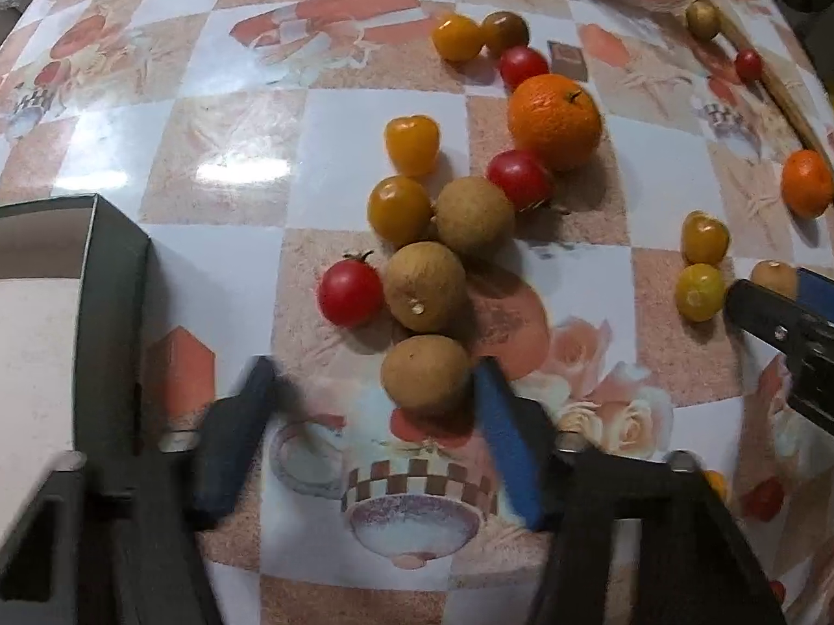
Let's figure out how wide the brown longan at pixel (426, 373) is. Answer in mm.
approximately 26 millimetres
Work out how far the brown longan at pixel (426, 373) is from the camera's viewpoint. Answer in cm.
approximately 10.7 centimetres
